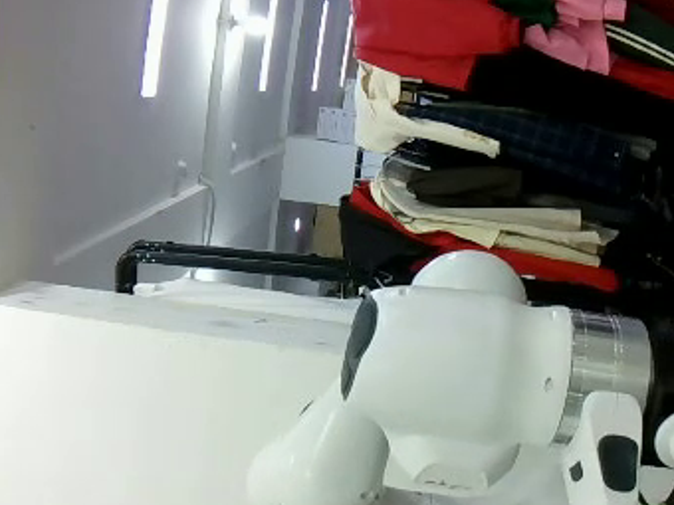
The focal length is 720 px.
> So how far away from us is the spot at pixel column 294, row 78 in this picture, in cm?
approx. 593 centimeters
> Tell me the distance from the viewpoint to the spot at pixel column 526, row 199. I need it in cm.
approx. 195 centimeters
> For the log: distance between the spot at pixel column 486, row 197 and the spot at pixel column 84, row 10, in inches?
approx. 63 inches
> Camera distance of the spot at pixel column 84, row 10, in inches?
approx. 95 inches
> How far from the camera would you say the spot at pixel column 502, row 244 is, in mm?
approx. 1967 millimeters
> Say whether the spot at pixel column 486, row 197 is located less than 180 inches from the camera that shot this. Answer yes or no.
yes
